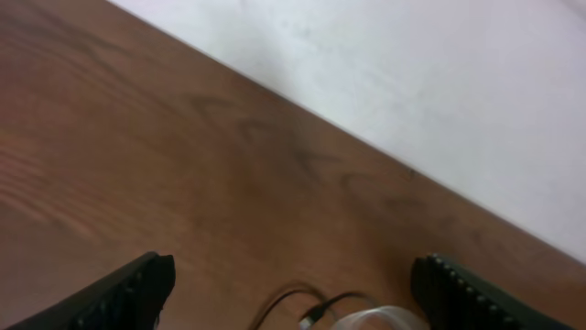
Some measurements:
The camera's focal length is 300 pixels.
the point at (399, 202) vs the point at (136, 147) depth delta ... 6.1 inches
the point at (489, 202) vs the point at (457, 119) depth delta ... 6.3 inches
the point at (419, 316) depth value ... 19.8 inches
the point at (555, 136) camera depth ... 18.3 inches
